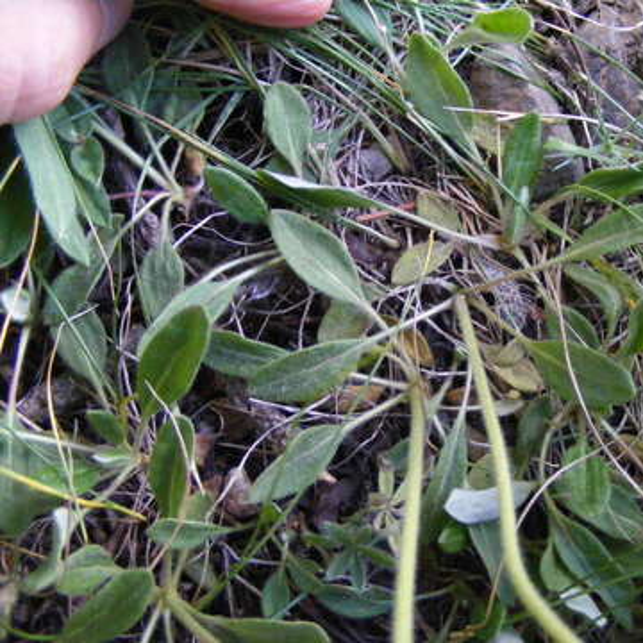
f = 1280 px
How far away does the green leaf at (52, 186) sit from the point where this was shot? Report lengths in centimetres.
18.7 cm.

Let me check the distance from the small rock at (522, 97) to the green leaf at (52, 186). Report lengths in centimetres.
7.8 cm.

What's the z-distance of the small rock at (522, 97) from the camera? Report lengths in centimetres.
21.4 cm.

the surface at (343, 327) further than 40 cm from cam
Write 1 for yes and 0 for no.
0

What is the distance between the camera and the surface at (81, 16)? Report lengths in centimetres.
19.1 cm.

Please report the distance between the lens and the surface at (104, 47). Report lengths in centimetres.
19.9 cm.

